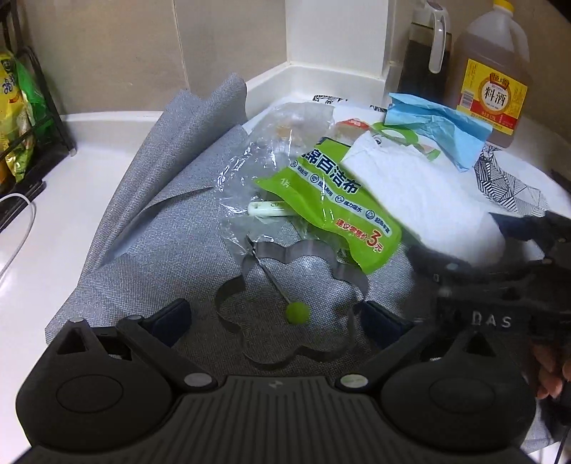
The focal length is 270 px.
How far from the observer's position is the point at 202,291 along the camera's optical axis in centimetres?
16.0

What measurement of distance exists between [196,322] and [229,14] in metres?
0.29

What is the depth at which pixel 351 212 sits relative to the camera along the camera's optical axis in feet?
0.56

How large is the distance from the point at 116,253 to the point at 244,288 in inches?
4.01

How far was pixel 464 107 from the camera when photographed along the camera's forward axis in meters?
0.30

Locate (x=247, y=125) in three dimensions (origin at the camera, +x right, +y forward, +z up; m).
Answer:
(-0.035, 0.286, 0.129)

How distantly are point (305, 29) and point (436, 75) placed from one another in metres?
0.21

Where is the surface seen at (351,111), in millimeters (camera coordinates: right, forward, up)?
(98, 320, 169)

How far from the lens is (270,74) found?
12.29 inches

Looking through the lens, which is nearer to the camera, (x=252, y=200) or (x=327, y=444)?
(x=327, y=444)

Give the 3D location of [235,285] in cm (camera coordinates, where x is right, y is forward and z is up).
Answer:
(-2.7, 16.3, -3.0)

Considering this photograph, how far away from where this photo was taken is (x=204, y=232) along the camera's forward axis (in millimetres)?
187

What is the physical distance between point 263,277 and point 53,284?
7.87 inches

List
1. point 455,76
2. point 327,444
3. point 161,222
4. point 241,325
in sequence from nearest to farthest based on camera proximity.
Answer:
point 327,444 → point 241,325 → point 161,222 → point 455,76

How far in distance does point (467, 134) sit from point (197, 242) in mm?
314

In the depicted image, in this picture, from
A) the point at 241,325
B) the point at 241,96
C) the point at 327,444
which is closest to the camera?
the point at 327,444

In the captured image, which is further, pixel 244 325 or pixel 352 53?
pixel 352 53

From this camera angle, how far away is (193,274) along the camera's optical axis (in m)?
0.16

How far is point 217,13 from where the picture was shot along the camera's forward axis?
18.6 centimetres

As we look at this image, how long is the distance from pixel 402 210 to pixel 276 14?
1.045 feet

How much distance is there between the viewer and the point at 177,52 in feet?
0.59

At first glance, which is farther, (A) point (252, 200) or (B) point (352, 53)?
(B) point (352, 53)

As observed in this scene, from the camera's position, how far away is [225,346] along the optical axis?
5.61 inches
